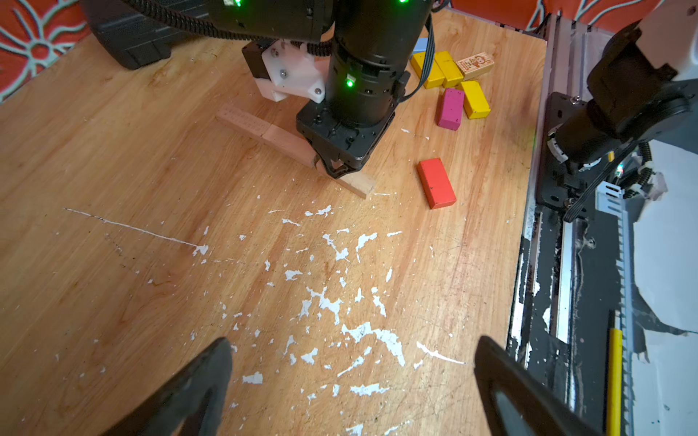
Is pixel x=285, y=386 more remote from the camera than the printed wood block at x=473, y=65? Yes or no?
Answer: No.
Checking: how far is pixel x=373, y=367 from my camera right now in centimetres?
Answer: 24.5
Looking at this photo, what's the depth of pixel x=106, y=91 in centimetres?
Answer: 35.6
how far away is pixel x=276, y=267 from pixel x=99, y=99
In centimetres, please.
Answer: 35.5
